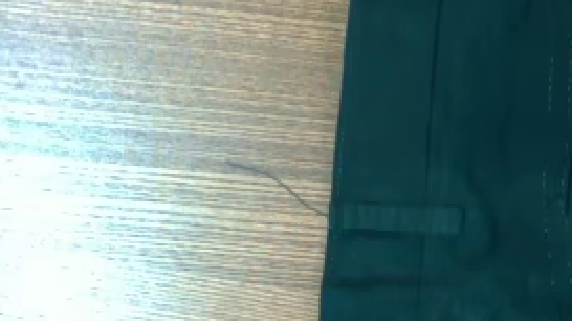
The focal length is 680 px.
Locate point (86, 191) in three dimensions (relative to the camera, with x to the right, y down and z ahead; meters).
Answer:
(-0.077, 0.013, 0.284)

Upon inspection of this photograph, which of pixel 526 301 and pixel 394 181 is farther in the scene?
pixel 394 181

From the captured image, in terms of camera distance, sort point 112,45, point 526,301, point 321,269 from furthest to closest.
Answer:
point 112,45 > point 321,269 > point 526,301

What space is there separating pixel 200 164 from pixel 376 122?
0.072m

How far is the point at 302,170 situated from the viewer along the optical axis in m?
0.276

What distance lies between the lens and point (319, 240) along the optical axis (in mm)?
269

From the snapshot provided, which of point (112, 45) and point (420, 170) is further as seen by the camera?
point (112, 45)

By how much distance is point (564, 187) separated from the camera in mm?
252

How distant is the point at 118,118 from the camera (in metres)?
0.289

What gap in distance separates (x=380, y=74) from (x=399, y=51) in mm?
12

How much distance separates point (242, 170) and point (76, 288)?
7.8 cm

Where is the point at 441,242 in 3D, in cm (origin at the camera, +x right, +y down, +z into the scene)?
(6.0, 3.2, 25.8)

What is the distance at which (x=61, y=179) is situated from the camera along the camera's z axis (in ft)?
0.937

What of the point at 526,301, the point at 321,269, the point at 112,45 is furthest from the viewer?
the point at 112,45

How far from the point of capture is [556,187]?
25.3cm

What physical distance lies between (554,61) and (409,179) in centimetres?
7.5

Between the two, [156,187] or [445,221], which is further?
[156,187]

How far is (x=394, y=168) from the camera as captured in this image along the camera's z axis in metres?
0.268

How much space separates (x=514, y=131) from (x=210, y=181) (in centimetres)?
12.2

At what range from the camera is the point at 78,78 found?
29.4cm

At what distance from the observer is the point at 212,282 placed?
271mm

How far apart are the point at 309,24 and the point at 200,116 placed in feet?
0.193

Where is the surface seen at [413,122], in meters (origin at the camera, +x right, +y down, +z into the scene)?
(0.052, -0.015, 0.270)
